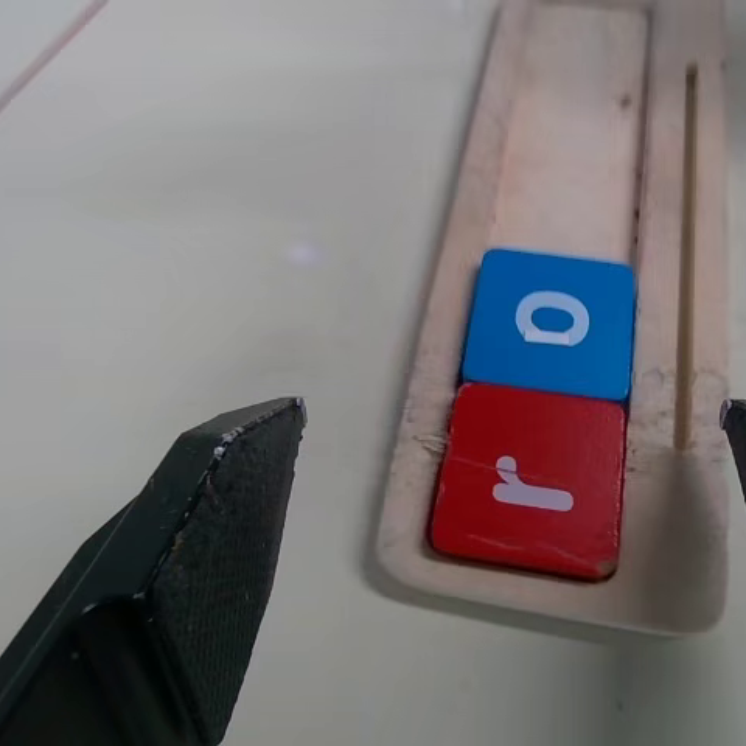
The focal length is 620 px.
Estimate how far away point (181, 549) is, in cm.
6.1
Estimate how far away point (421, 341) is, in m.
0.119
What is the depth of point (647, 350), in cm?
11.6
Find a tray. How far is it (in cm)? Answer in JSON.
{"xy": [583, 139], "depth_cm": 14.6}
